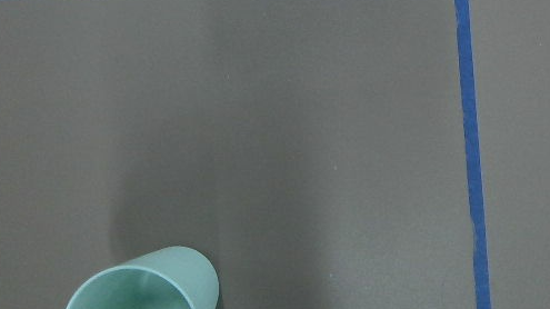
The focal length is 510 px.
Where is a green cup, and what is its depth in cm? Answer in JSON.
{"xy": [155, 300], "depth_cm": 35.7}
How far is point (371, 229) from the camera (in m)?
0.36
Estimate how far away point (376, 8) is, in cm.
37.1
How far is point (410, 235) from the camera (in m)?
0.36
